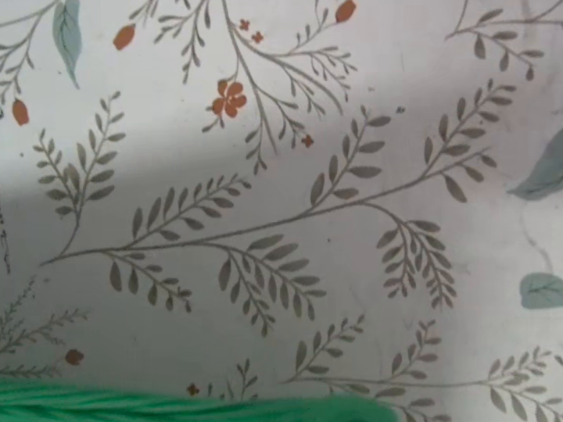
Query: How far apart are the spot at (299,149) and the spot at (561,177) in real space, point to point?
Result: approximately 8.9 cm
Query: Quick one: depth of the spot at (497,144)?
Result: approximately 16.7 cm
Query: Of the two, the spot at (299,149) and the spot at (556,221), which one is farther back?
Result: the spot at (299,149)
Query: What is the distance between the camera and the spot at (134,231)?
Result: approximately 20.5 cm
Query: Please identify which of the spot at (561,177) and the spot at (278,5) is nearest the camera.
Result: the spot at (561,177)
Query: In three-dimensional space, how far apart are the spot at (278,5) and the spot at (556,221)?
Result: approximately 11.9 cm
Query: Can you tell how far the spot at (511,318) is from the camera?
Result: approximately 16.6 cm
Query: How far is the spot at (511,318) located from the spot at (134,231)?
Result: approximately 13.7 cm
